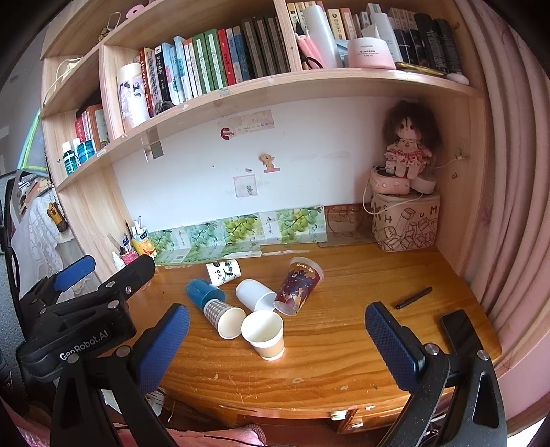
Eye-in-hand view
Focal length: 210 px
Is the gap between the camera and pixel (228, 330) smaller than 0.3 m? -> no
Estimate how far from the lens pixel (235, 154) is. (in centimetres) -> 60
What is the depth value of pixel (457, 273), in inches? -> 16
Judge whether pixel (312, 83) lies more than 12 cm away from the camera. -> yes
